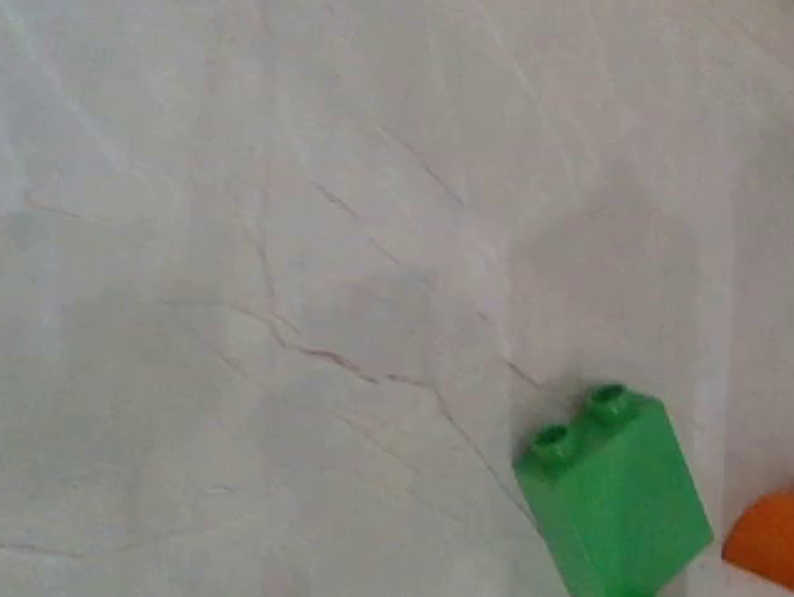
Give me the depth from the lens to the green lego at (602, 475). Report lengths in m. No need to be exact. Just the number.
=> 0.20
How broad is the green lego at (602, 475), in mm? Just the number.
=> 34
